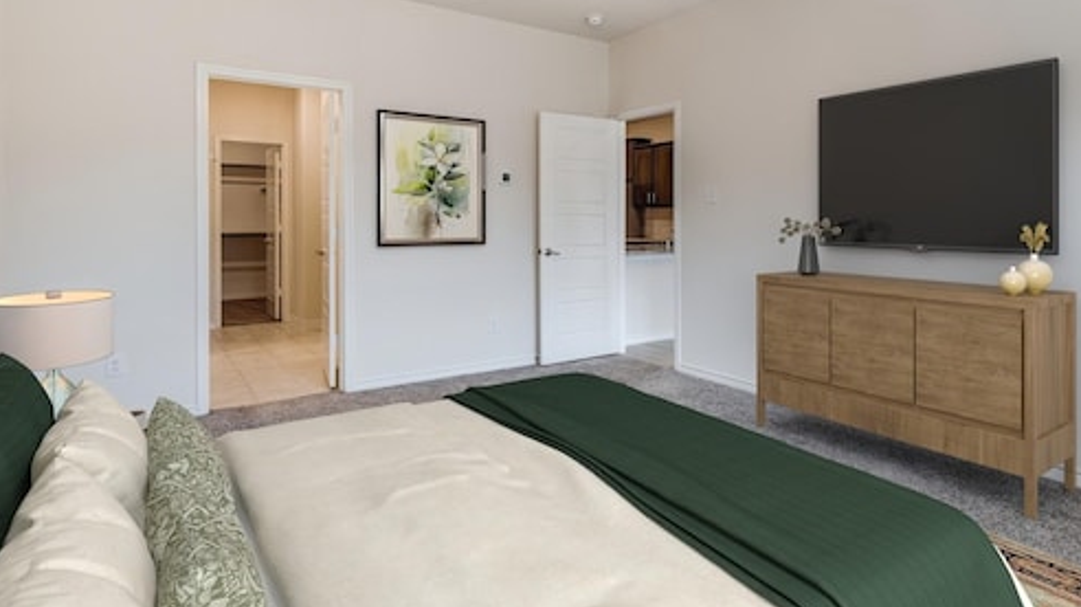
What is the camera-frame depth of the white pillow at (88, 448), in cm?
135.0
